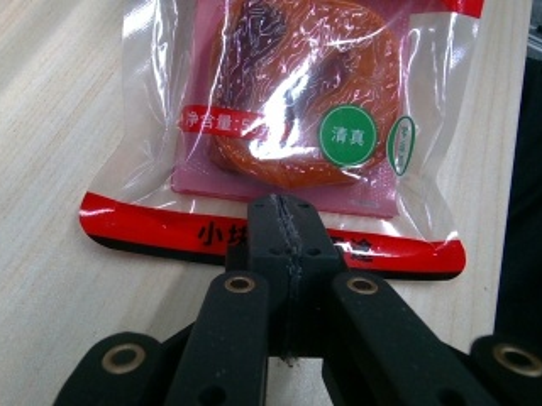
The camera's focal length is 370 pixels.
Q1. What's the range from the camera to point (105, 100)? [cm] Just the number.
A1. 12.0

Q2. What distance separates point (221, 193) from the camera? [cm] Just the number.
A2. 10.4

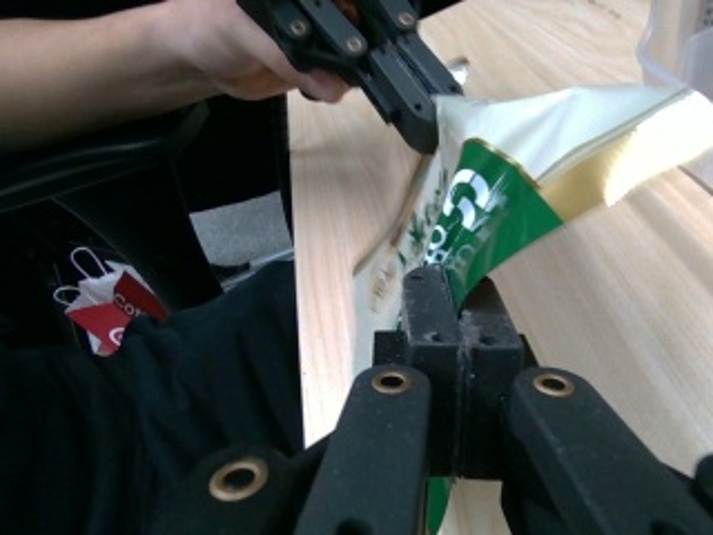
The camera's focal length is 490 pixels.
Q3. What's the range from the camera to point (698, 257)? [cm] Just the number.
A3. 18.5

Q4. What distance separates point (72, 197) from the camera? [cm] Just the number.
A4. 41.3

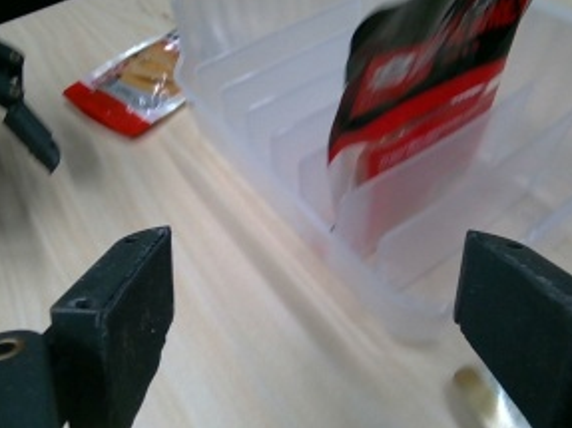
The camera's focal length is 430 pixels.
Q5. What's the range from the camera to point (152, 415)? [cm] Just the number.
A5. 19.2

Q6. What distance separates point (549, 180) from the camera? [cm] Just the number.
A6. 24.1

